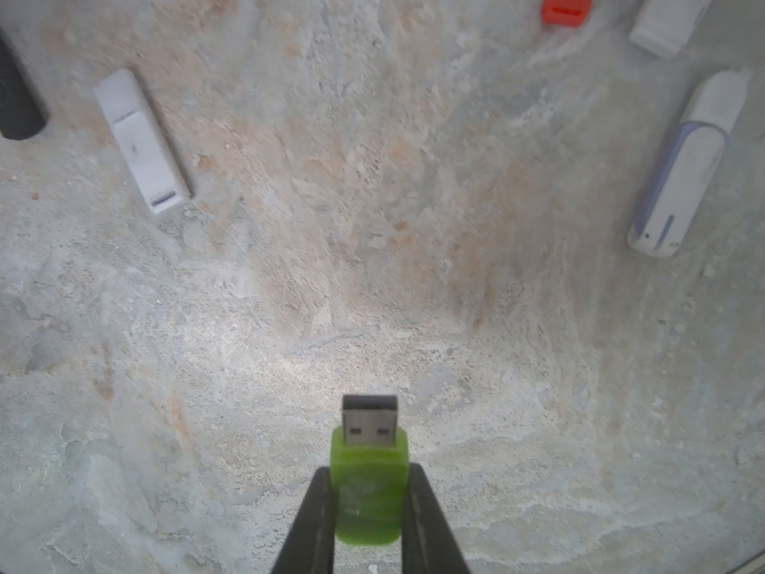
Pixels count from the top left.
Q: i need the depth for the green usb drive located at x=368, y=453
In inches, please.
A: I'd say 3.5 inches.
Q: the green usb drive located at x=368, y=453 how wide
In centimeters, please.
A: Maybe 2.0 centimeters.
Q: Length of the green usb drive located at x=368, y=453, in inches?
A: Around 1.5 inches long.
